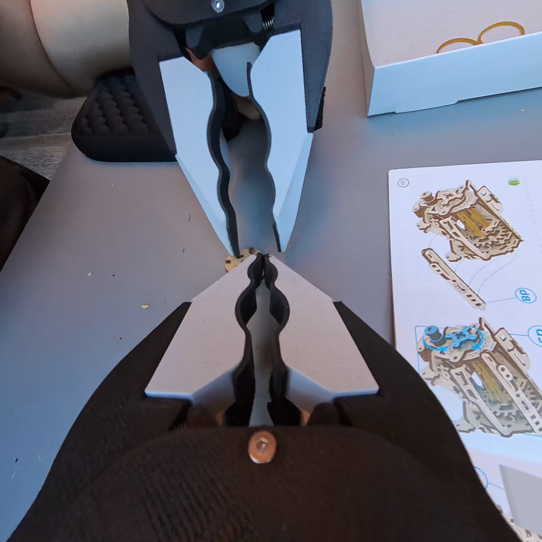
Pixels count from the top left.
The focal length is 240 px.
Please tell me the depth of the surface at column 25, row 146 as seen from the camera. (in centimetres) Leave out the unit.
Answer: 165.9
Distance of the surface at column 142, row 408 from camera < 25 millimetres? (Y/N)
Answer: N
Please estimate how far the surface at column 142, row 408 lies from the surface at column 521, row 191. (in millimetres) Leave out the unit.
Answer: 208
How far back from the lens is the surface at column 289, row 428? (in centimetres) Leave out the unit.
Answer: 5.2
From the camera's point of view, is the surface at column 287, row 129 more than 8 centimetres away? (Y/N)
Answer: Y
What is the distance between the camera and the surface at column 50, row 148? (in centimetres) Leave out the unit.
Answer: 159.1
